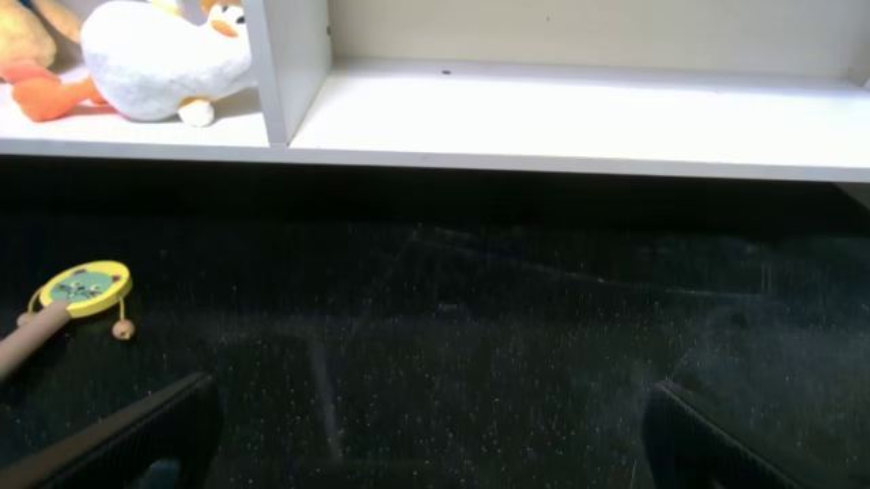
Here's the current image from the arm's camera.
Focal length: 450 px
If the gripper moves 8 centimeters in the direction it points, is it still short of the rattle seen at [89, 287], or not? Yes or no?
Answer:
Yes.
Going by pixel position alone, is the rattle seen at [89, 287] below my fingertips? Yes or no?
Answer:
No.
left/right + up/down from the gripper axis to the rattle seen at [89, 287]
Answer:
23.2 centimeters left, then 8.8 centimeters down.
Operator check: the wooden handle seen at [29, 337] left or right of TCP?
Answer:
Left.
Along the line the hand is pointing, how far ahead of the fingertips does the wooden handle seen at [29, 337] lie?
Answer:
~12.3 centimeters.
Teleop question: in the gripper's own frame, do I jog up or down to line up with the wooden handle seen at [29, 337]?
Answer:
Down.
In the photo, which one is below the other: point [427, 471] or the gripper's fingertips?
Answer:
Point [427, 471].
